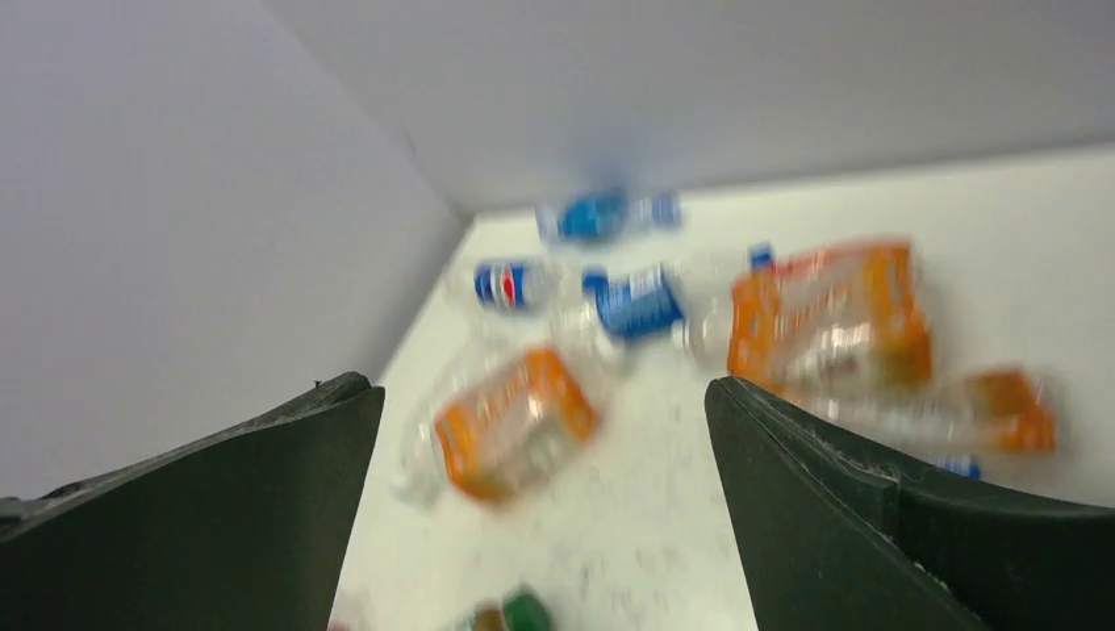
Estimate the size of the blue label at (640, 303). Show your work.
Actual size ~ 7.3 cm
Edge pixels: (599, 317), (672, 293)
Size in the image = sqrt((672 - 599)**2 + (317 - 293)**2) = 77 px
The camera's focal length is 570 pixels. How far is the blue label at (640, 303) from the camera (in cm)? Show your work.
Depth = focal length * actual size / size in the image = 570 * 7.3 / 77 = 54.0 cm
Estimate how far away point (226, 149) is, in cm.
67.1
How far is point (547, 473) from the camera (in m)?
0.545
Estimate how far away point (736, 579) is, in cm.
40.0
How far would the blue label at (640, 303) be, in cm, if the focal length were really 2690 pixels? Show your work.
Depth = focal length * actual size / size in the image = 2690 * 7.3 / 77 = 255.0 cm
